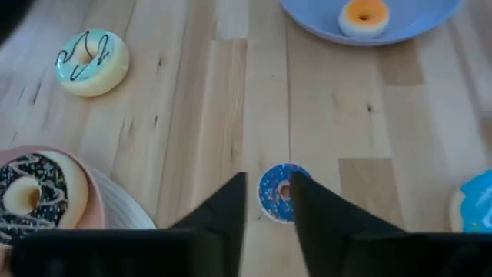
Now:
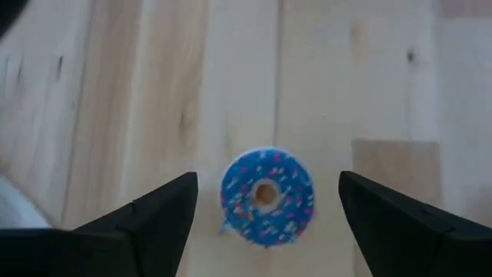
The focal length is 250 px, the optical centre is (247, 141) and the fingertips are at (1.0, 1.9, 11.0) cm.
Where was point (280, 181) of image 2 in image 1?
[294, 181]
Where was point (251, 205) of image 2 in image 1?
[278, 196]
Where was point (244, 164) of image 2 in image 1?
[272, 171]
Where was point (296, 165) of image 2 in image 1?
[302, 172]
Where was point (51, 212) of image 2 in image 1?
[149, 209]
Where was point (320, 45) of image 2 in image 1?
[314, 105]
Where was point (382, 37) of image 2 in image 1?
[351, 98]
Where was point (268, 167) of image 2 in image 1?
[287, 173]
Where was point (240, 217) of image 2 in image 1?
[271, 202]
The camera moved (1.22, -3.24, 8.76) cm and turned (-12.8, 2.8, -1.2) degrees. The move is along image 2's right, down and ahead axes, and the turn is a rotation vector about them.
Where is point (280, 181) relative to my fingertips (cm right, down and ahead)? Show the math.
In image 1: (294, 181)
Lens distortion: small
Corrected for the turn = (294, 181) rotated by (12.8, -2.8, 1.2) degrees = (281, 126)
Parallax in y = 126 - 181 = -55 px
Pixels from centre = 126 - 141 = -15 px
Depth = (focal length * move down - pixels from centre * move ahead) / parallax = (250 * (-3.24) - (-15) * 8.76) / (-55) = (-810 - (-131.4)) / (-55) = -678.6 / (-55) = 12.3 cm
Right of the camera = (x - centre x) * depth / focal length = (280 - 247) * 12.3 / 250 = 1.6 cm
Down from the camera = (y - centre y) * depth / focal length = (181 - 141) * 12.3 / 250 = 2.0 cm
From the fingertips = (right, down, depth) - fingertips = (1.6, 2.0, 12.3) - (1.0, 1.9, 11.0) = (0.6, 0.1, 1.3) cm
Between the fingers? maybe
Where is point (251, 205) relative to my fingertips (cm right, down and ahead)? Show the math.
In image 1: (278, 196)
Lens distortion: small
Corrected for the turn = (278, 196) rotated by (12.8, -2.8, 1.2) degrees = (264, 140)
Parallax in y = 140 - 205 = -65 px
Pixels from centre = 140 - 141 = -1 px
Depth = (focal length * move down - pixels from centre * move ahead) / parallax = (250 * (-3.24) - (-1) * 8.76) / (-65) = (-810 - (-8.76)) / (-65) = -801.24 / (-65) = 12.3 cm
Right of the camera = (x - centre x) * depth / focal length = (251 - 247) * 12.3 / 250 = 0.2 cm
Down from the camera = (y - centre y) * depth / focal length = (205 - 141) * 12.3 / 250 = 3.1 cm
From the fingertips = (right, down, depth) - fingertips = (0.2, 3.1, 12.3) - (1.0, 1.9, 11.0) = (-0.8, 1.2, 1.3) cm
Between the fingers? maybe
